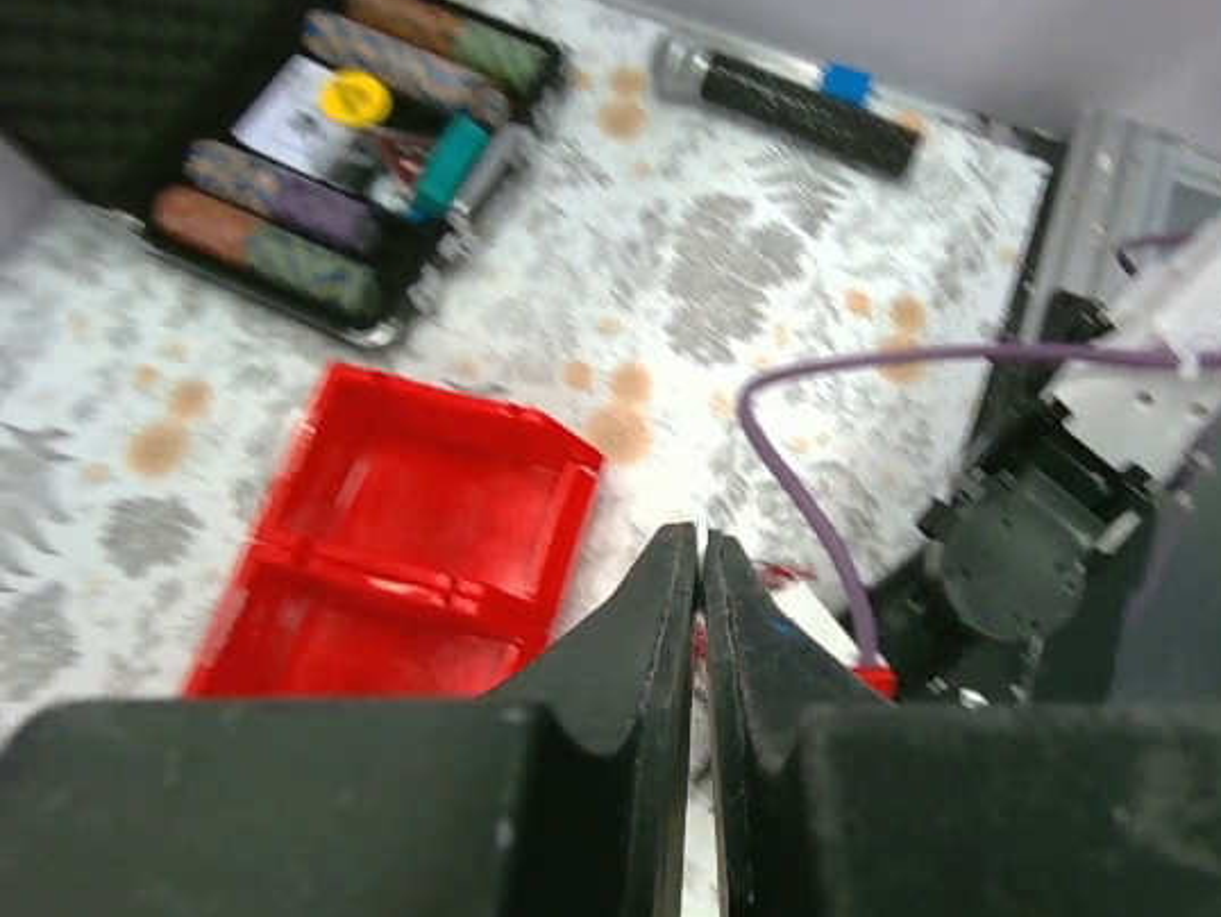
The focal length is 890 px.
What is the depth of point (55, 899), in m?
0.029
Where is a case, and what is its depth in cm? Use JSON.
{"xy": [153, 5], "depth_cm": 61.0}
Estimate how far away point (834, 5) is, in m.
0.748
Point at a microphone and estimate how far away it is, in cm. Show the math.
Pixel: (688, 71)
Edges: (651, 58), (912, 149)
Apparent size = √((912 − 651)² + (149 − 58)²) = 276 px
Actual size ≈ 22.3 cm
Distance = focal length × actual size ÷ apparent size = 890 × 22.3 ÷ 276 = 71.9 cm
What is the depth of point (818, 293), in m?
0.688
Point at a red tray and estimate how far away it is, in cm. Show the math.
Pixel: (461, 589)
Edges: (258, 519), (555, 613)
Apparent size = √((555 − 258)² + (613 − 519)²) = 312 px
Actual size ≈ 18.1 cm
Distance = focal length × actual size ÷ apparent size = 890 × 18.1 ÷ 312 = 51.6 cm
